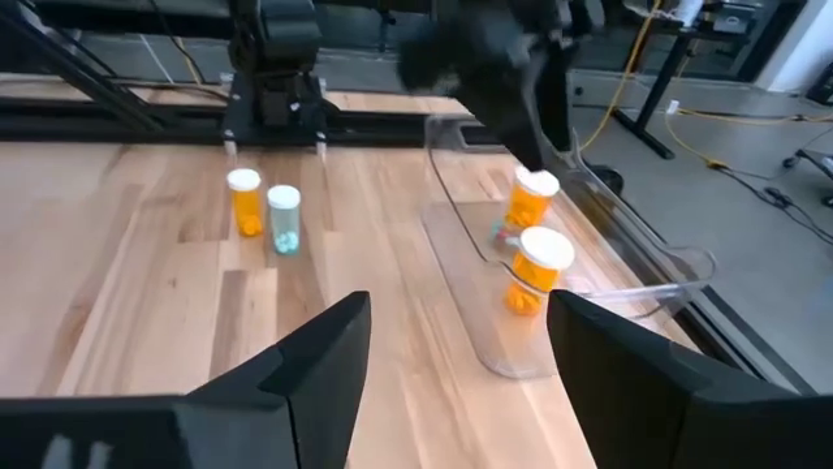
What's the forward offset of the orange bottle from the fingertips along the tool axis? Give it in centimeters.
roughly 26.6 cm
